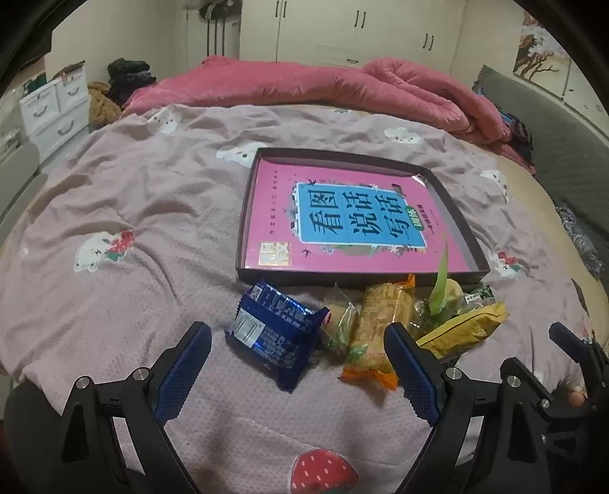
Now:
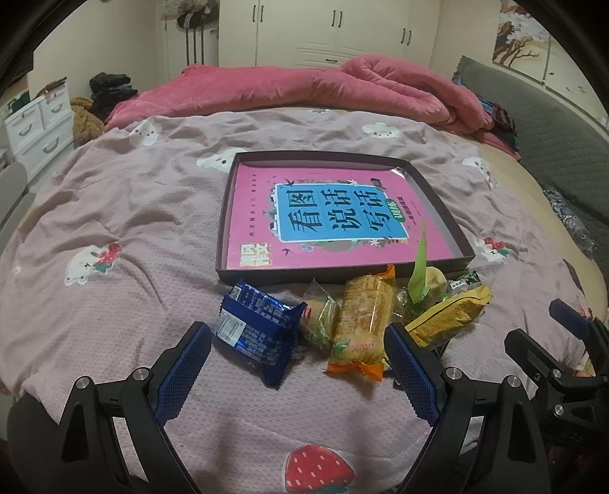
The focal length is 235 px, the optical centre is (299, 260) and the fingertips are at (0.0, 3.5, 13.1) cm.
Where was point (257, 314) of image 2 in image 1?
[278, 317]
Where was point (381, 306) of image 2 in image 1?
[400, 315]
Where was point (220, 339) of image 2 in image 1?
[237, 339]
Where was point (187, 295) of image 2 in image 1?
[203, 291]
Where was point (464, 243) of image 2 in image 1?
[480, 256]
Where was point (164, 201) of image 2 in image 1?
[182, 192]
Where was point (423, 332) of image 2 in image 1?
[440, 344]
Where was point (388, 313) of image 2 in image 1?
[405, 323]
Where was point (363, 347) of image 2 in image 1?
[380, 355]
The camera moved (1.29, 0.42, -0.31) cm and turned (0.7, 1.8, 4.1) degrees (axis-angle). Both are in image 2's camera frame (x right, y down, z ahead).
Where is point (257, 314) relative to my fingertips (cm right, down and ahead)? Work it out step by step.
Match in image 1: (278, 317)
Lens distortion: small
Without the rotation = (278, 317) rotated by (-0.7, -1.8, -4.1) degrees = (275, 322)
Shift in x = 275 - 257 = 18 px
Pixels from centre = 275 - 299 = -24 px
Depth = (focal length * move right - pixels from centre * move ahead) / shift = (235 * 1.29 - (-24) * (-0.31)) / 18 = (303.15 - 7.44) / 18 = 295.71 / 18 = 16.4 cm
Right of the camera = (x - centre x) * depth / focal length = (257 - 299) * 16.4 / 235 = -2.9 cm
Down from the camera = (y - centre y) * depth / focal length = (314 - 260) * 16.4 / 235 = 3.8 cm
Offset = (right, down, depth) - fingertips = (-2.9, 3.8, 16.4) - (0.0, 3.5, 13.1) = (-2.9, 0.3, 3.3) cm
If I closed now, would that point be between the fingertips? no
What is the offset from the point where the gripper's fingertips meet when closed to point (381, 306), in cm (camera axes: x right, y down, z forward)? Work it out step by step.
Match in image 1: (400, 315)
Lens distortion: too large to triangulate
Depth ~ 18.2 cm
Right of the camera ~ 6.7 cm
Down from the camera ~ 3.7 cm
Offset = (right, down, depth) - fingertips = (6.7, 3.7, 18.2) - (0.0, 3.5, 13.1) = (6.7, 0.2, 5.1) cm
If I closed now, would that point be between the fingertips? no
